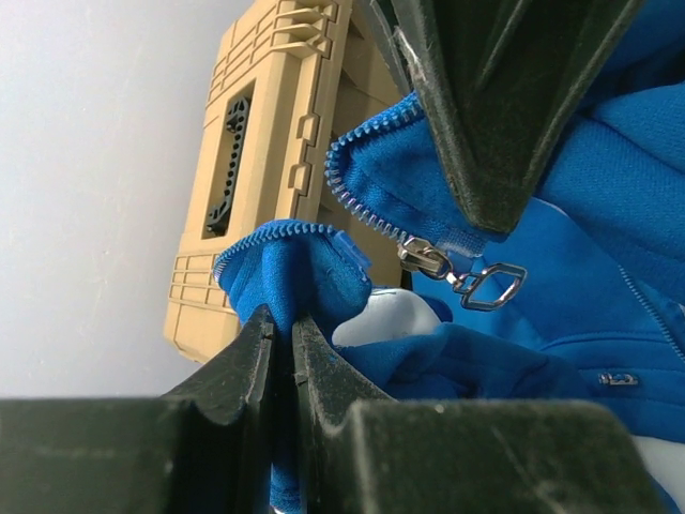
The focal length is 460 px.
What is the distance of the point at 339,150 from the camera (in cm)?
12.2

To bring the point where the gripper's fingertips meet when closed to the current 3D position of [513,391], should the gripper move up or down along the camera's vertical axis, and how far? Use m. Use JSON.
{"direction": "down", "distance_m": 0.054}

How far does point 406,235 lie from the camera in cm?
12.7

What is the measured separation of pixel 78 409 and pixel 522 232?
14.24 inches

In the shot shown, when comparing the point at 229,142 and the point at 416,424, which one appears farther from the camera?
the point at 229,142

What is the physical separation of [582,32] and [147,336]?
650mm

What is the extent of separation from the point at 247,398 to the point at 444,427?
49 mm

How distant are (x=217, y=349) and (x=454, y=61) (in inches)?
14.13

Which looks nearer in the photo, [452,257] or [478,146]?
[478,146]

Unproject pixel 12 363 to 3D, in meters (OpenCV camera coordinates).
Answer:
(-0.426, 0.138, 0.548)

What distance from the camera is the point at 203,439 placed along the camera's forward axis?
4.1cm

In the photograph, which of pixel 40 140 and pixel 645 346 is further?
pixel 40 140

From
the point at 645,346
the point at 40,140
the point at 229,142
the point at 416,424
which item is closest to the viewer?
the point at 416,424

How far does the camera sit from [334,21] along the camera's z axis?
459 millimetres

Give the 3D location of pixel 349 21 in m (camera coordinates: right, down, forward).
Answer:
(0.006, -0.241, 0.478)

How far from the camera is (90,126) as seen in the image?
606mm

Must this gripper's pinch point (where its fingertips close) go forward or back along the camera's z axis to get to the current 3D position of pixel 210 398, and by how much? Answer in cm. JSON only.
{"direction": "back", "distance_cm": 7.3}

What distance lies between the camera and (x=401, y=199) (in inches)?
4.95

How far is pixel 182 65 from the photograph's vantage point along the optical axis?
0.677 m

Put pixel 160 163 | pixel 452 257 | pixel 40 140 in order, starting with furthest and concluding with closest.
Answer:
pixel 160 163 > pixel 40 140 > pixel 452 257

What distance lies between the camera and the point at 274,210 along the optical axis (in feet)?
1.429

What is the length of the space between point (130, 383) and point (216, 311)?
29.5cm

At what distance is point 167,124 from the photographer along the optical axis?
26.13 inches

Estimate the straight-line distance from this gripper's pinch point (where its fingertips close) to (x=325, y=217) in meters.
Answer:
0.325

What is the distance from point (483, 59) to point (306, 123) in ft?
1.143

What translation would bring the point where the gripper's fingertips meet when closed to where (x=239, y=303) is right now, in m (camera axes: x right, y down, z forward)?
(-0.015, -0.004, 0.002)

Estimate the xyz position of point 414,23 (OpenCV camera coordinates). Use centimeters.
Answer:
(1.6, -5.1, 10.4)
